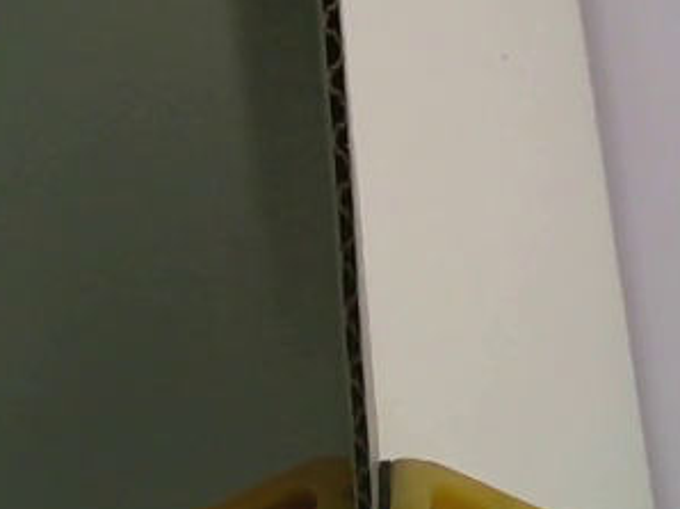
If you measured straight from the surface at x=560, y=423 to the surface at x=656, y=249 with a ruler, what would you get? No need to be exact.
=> 13 cm.
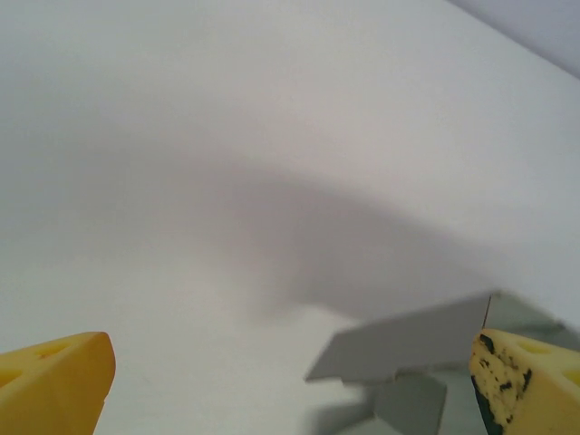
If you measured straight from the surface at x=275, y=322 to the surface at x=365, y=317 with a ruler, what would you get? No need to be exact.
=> 7 cm.
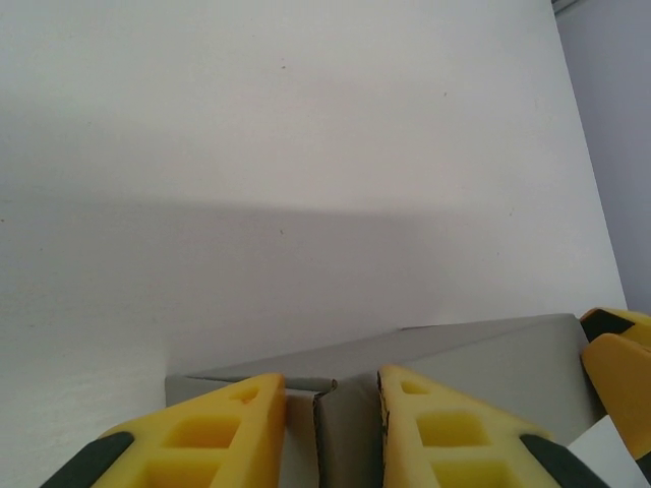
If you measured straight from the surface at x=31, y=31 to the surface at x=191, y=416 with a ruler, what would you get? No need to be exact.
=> 17 cm.
